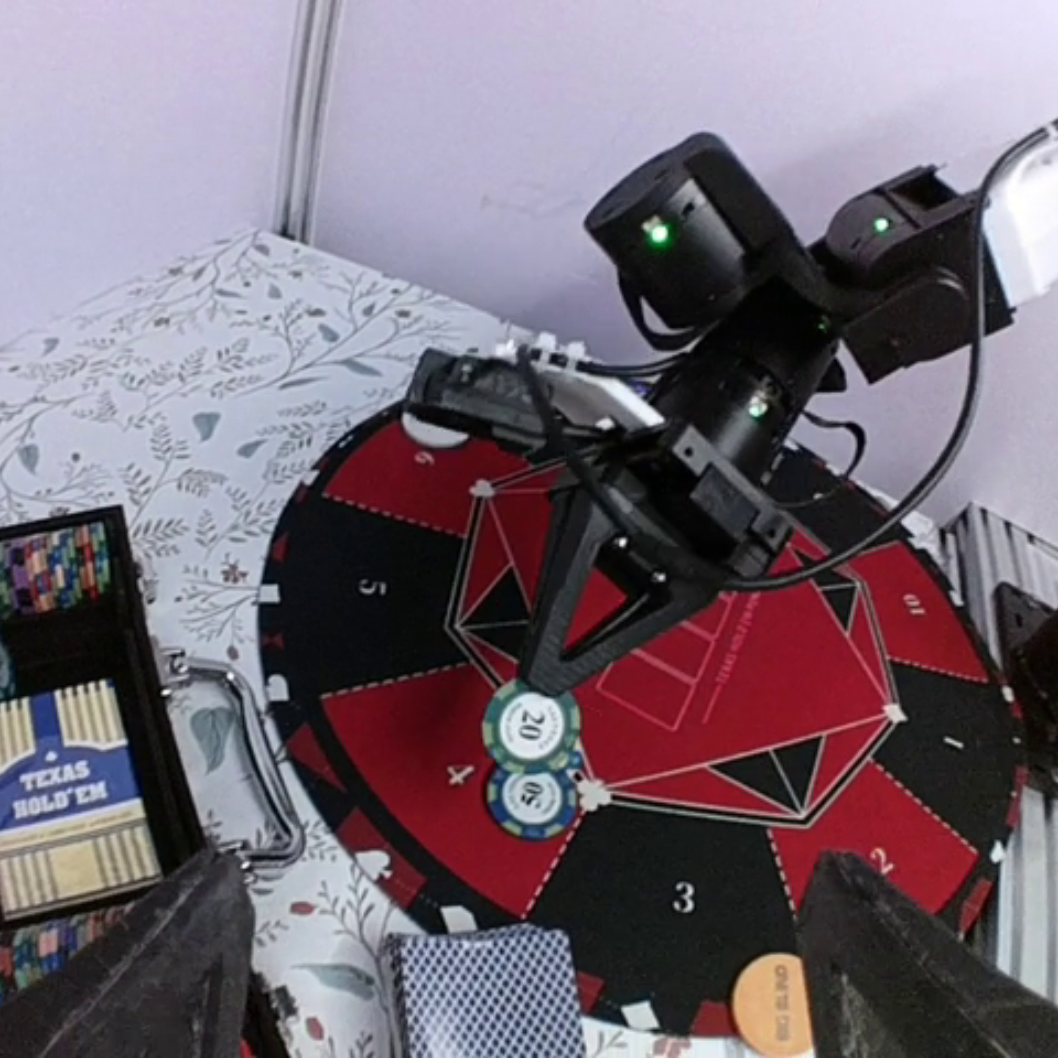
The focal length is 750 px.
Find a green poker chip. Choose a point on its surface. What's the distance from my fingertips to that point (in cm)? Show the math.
Where the fingertips would meet: at (527, 899), depth ≈ 9.4 cm
Green poker chip: at (527, 728), depth ≈ 28.0 cm
Forward = object depth − fingertip depth = 28.0 − 9.4 = 18.6 cm
Right of the fingertips ≈ 0.1 cm
Down from the fingertips ≈ 2.8 cm
Straight-line distance = √(forward² + right² + down²) = √(18.6² + 0.1² + 2.8²) = 18.8 cm
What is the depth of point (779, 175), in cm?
53.7
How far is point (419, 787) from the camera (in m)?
0.309
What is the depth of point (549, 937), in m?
0.243
